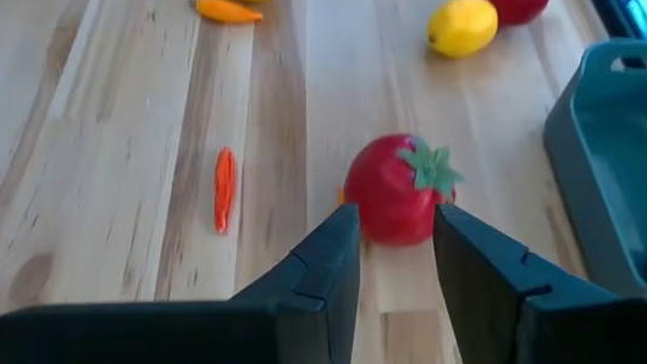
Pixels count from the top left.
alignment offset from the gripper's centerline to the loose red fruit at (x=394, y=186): Right by 0.2 inches; down by 1.6 inches.
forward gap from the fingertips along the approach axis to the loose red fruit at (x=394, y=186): 4.0 inches.
